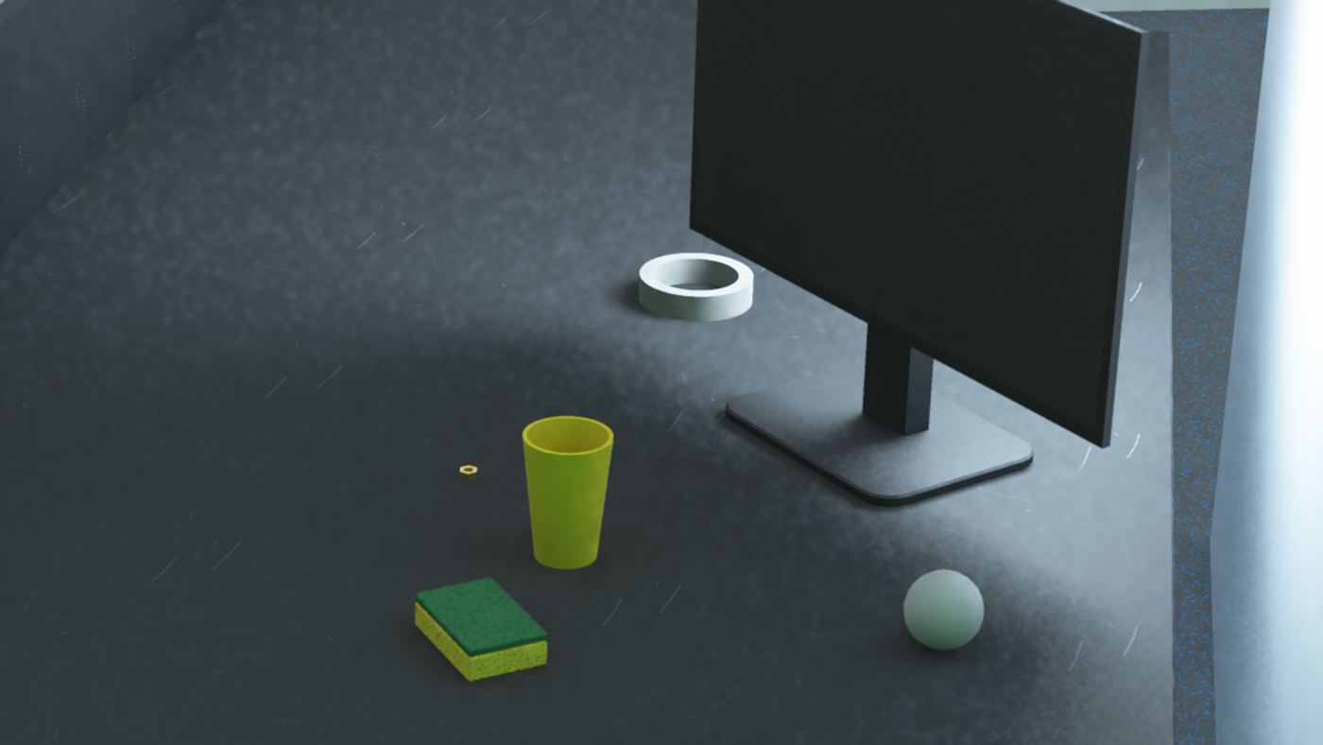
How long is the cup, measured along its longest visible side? 0.11 meters
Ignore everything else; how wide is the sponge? 0.07 meters
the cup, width 0.06 meters
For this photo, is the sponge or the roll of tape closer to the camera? The sponge
